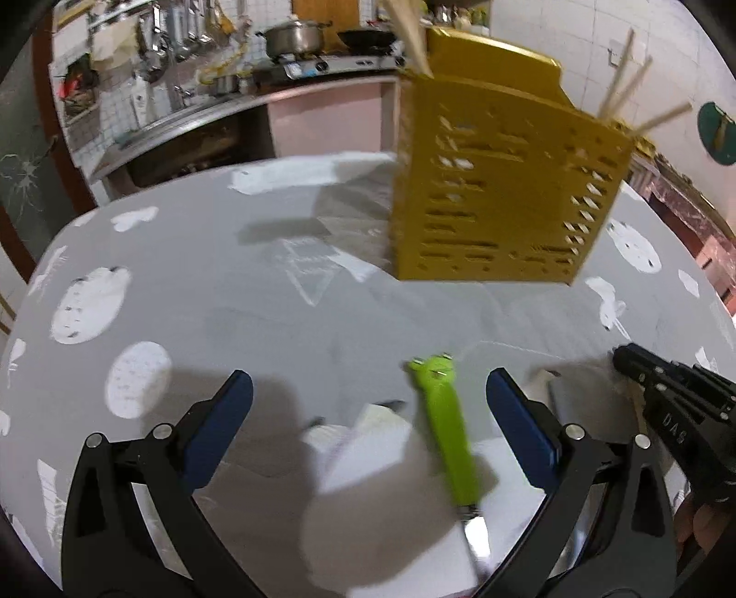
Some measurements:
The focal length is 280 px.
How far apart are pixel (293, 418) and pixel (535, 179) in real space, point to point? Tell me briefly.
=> Close to 0.183 m.
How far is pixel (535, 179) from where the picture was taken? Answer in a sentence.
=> The camera is 0.130 m from pixel (535, 179).
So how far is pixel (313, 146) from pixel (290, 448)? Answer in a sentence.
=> I get 1.105 m.
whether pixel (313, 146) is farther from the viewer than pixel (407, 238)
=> Yes.
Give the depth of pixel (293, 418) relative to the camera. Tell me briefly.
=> Roughly 0.131 m from the viewpoint.
